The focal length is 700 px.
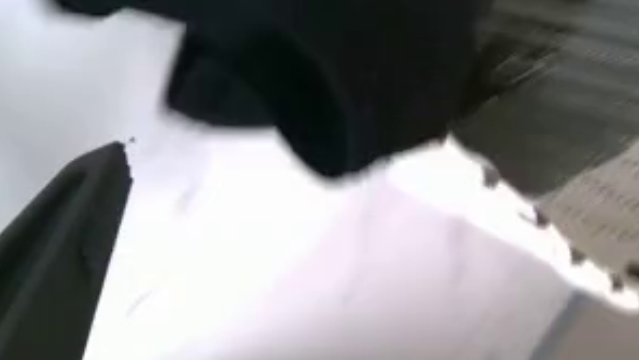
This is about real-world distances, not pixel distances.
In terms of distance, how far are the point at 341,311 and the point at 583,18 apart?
0.427 metres

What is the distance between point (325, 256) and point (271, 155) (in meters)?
0.151

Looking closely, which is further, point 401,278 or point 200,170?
point 401,278

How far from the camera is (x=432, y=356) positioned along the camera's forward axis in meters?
0.954

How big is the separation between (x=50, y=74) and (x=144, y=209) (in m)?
0.153

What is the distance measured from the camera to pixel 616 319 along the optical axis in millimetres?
1021

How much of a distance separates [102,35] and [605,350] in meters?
0.817

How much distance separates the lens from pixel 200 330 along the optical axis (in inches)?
30.05

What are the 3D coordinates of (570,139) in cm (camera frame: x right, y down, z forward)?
(20.2, -3.2, 55.9)

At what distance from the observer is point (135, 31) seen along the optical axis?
0.626 meters

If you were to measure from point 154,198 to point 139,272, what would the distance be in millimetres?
79

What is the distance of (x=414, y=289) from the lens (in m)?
0.895

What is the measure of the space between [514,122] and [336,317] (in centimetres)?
35.7

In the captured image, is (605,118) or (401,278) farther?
(401,278)

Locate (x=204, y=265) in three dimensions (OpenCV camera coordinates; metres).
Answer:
(-0.119, 0.089, 0.738)

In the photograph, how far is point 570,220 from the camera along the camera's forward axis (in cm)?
44.6

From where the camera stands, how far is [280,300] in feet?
2.627

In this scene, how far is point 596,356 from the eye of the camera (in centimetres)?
102.0

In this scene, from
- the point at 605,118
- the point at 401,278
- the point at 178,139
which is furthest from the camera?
the point at 401,278

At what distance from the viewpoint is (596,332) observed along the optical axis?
1034 millimetres

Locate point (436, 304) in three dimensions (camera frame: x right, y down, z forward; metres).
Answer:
(0.154, 0.163, 0.922)

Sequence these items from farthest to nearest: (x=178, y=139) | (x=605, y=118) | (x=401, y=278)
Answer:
(x=401, y=278)
(x=178, y=139)
(x=605, y=118)
